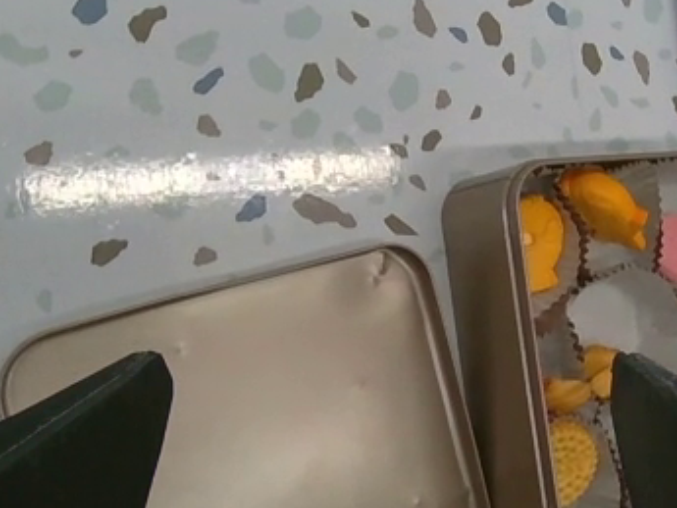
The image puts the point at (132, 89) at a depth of 32.2 cm.
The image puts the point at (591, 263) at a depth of 37.8 cm.
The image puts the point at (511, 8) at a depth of 40.3 cm.
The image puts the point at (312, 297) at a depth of 34.5 cm.
